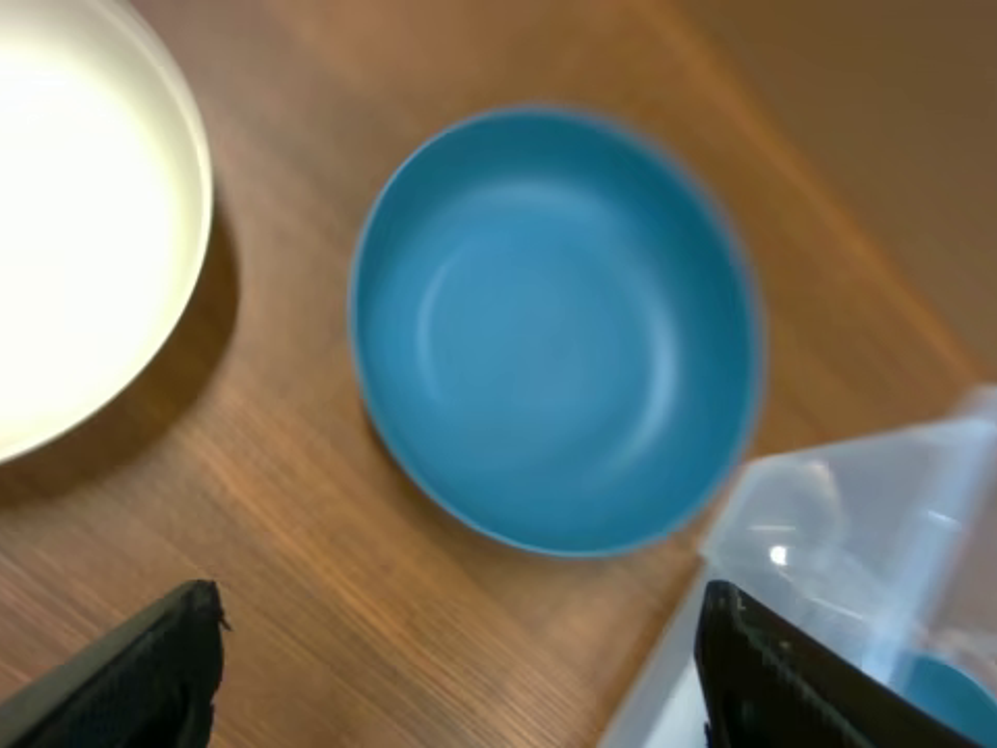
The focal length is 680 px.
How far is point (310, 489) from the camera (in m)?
0.30
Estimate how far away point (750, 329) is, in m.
0.33
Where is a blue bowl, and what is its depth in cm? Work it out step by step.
Location: (557, 331)
Opposite edges: (555, 111), (555, 553)
Span in the image = 553 - 111 = 442 px
Real span ≈ 21.2 cm
Distance from the camera = focal length · real span / span in the image = 680 · 21.2 / 442 = 32.6 cm
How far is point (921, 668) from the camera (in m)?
0.33
